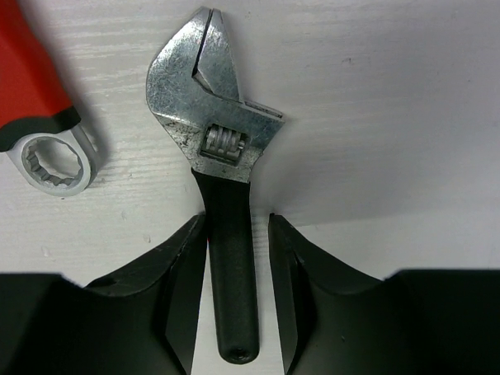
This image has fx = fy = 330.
Someone faces the lens and wants the black handle. Starting from the red-handled adjustable wrench seen at column 23, row 105, which way should they reach, their left or right?
1) left
2) right
Answer: 1
If a flashlight at the red-handled adjustable wrench seen at column 23, row 105 were aimed straight at the black handle, which way across the photo would its beam point, right or left?
1) right
2) left
Answer: 1
